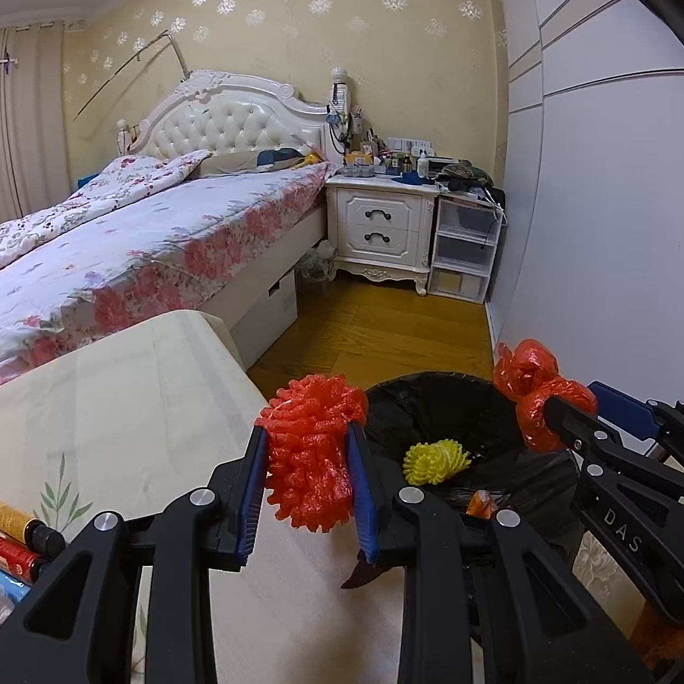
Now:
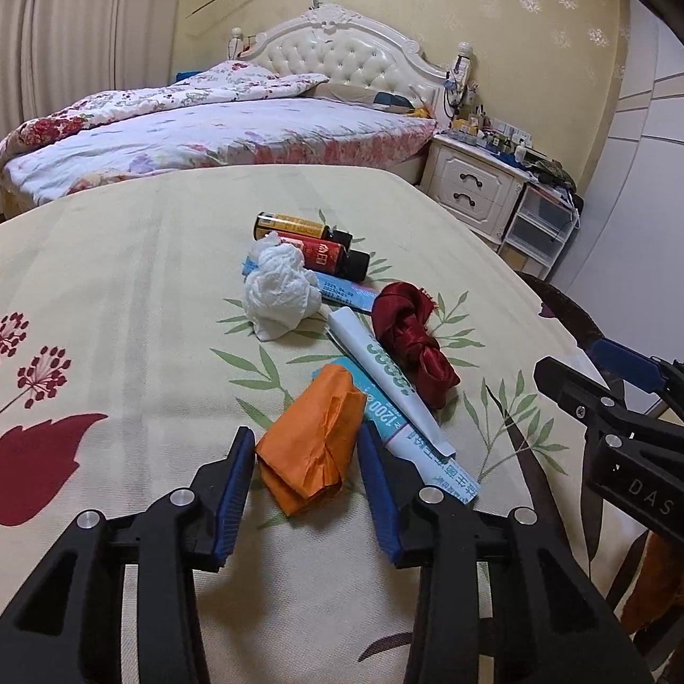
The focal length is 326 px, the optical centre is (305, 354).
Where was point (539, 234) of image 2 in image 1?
[467, 246]
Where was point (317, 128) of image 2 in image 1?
[173, 232]
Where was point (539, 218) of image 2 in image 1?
[461, 229]
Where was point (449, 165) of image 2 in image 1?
[351, 207]
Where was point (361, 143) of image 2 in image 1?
[231, 227]
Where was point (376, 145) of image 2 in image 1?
[253, 221]
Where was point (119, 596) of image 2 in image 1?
on the gripper
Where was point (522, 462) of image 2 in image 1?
out of view
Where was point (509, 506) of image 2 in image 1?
out of view
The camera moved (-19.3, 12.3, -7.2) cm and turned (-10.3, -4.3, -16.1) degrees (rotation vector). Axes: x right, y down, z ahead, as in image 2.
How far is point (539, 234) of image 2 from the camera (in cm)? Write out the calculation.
In image 1: (467, 246)
Lens distortion: too large to triangulate
Depth: about 129.3 cm
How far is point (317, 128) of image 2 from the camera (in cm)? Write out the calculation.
In image 1: (173, 232)
Lens distortion: too large to triangulate
Depth: about 72.8 cm
